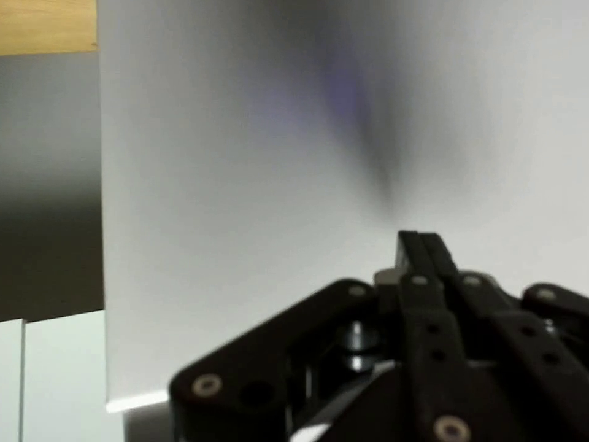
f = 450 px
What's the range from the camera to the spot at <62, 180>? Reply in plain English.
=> About 90.9 cm from the camera.
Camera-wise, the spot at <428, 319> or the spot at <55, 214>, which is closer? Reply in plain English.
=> It's the spot at <428, 319>.
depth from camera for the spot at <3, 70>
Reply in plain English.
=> Estimated at 98.6 cm.
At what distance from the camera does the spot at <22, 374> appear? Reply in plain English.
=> It's 75.1 cm away.
